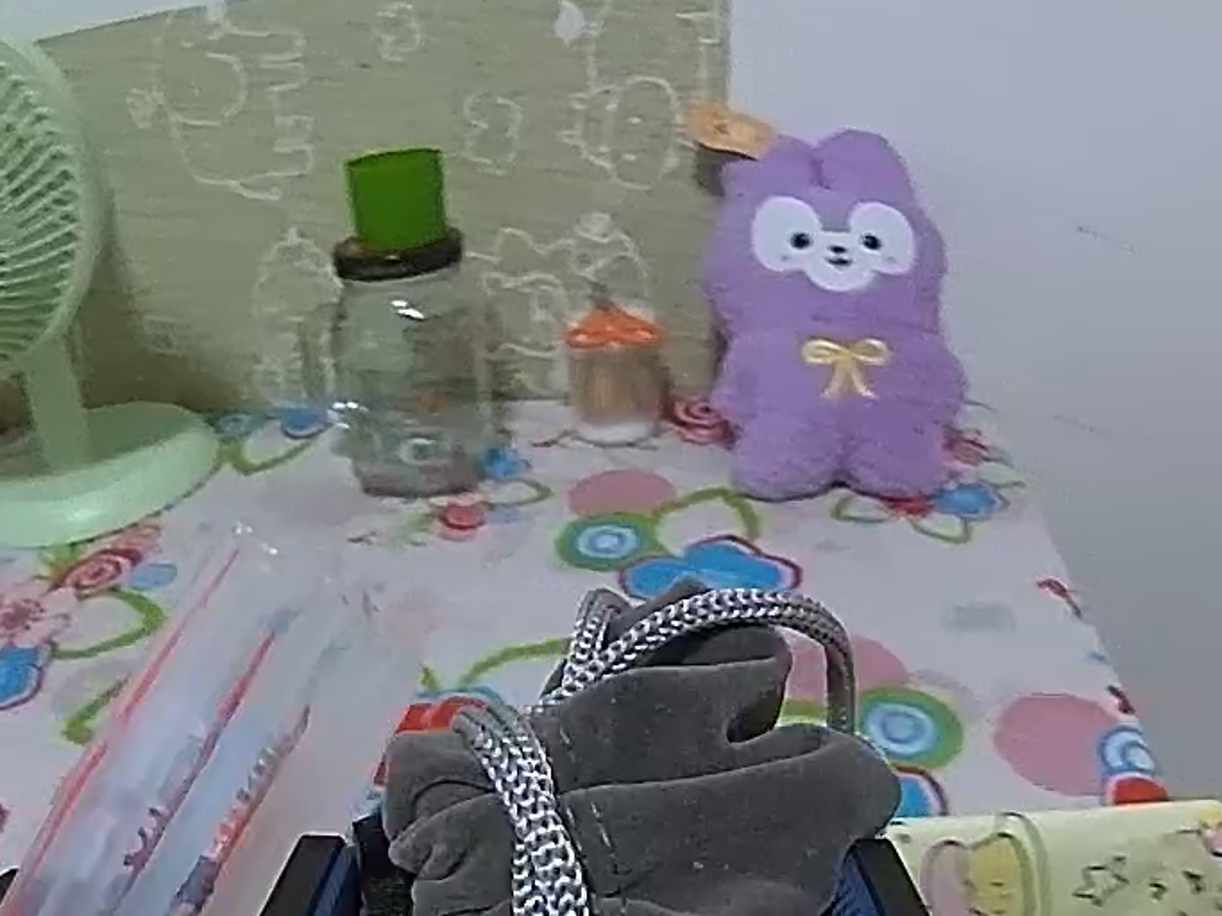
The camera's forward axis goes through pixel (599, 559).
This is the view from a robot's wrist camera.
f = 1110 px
> Report x, y, z in metres for the grey pouch, relative to the camera, with axes x right, y down, z forward.
(0.013, 0.024, 0.113)
> In the camera's frame, with x right, y down, z forward, what is the (x, y, z) position of the purple plush toy in metres?
(0.126, -0.106, 0.559)
